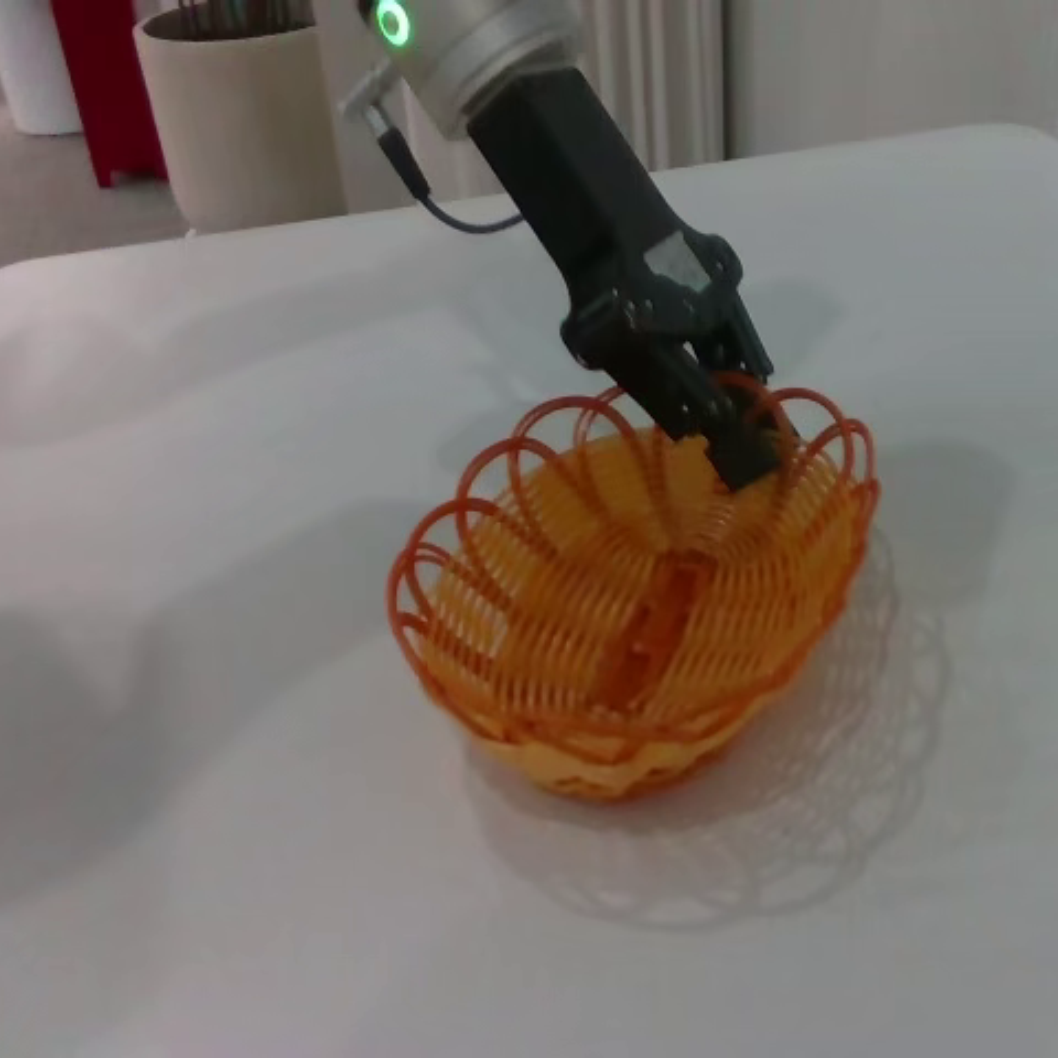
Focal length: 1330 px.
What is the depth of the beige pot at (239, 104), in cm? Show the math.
Real span ≈ 27.7 cm
Edges: (157, 129), (326, 100)
Span in the image = √((326 − 157)² + (129 − 100)²) = 171 px
Distance = focal length × real span ÷ span in the image = 1330 × 27.7 ÷ 171 = 215.4 cm
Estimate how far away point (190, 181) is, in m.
2.17
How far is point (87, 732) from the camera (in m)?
0.38
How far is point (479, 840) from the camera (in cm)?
33.9
